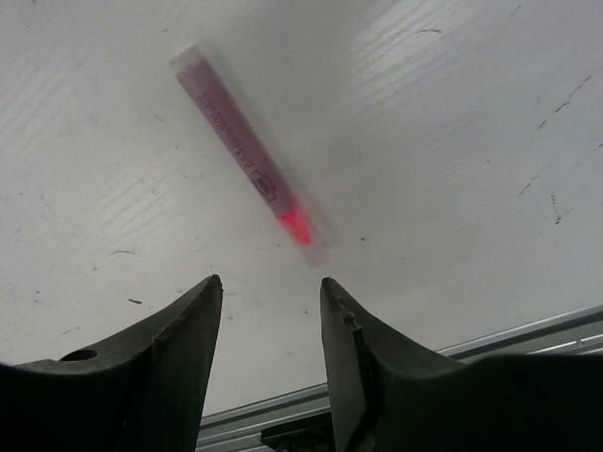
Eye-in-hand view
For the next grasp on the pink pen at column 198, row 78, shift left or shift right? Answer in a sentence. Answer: Compared with the jaws, the pink pen at column 198, row 78 is off to the left.
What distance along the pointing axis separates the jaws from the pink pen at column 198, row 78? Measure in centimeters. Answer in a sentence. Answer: To be level with the pink pen at column 198, row 78, the gripper must still advance 6.8 centimeters.
